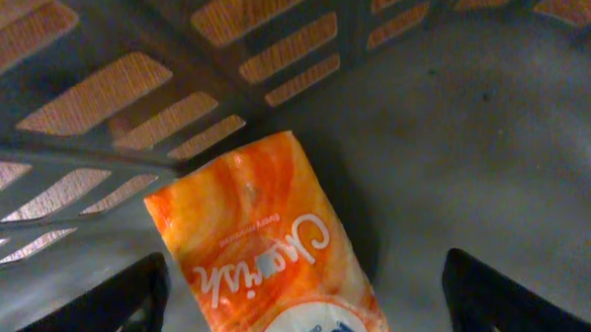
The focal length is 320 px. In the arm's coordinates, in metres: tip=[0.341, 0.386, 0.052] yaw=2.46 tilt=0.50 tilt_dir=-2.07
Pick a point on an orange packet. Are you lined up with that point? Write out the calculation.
Orange packet: pixel (259, 234)
Where the gripper would land: (305, 268)
Offset right in the image ≈ -0.012 m
Offset up in the image ≈ 0.011 m
Image right, in the arm's axes = (cos(yaw), sin(yaw)) = (cos(2.46), sin(2.46)) = (-0.777, 0.630)
Image up, in the arm's axes = (-sin(yaw), cos(yaw)) = (-0.630, -0.777)
Move = offset right * image right + offset up * image up = -0.012 * (-0.777, 0.630) + 0.011 * (-0.630, -0.777) = (0.002, -0.016) m
Goal = tip + move = (0.341, 0.386) + (0.002, -0.016) = (0.343, 0.370) m
Distance to move = sqrt(0.002^2 + (-0.016)^2) = 0.016 m
Lined up (within 0.02 m)? 0.016 < 0.02, so yes
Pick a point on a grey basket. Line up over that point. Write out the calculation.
Grey basket: pixel (485, 124)
Where the gripper would land: (305, 268)
Offset right in the image ≈ 0.063 m
Offset up in the image ≈ 0.046 m
Image right, in the arm's axes = (cos(yaw), sin(yaw)) = (cos(2.46), sin(2.46)) = (-0.777, 0.630)
Image up, in the arm's axes = (-sin(yaw), cos(yaw)) = (-0.630, -0.777)
Move = offset right * image right + offset up * image up = 0.063 * (-0.777, 0.630) + 0.046 * (-0.630, -0.777) = (-0.078, 0.004) m
Goal = tip + move = (0.341, 0.386) + (-0.078, 0.004) = (0.263, 0.390) m
Distance to move = sqrt((-0.078)^2 + 0.004^2) = 0.078 m
Lined up already (within 0.02 m)? 0.078 >= 0.02, so no
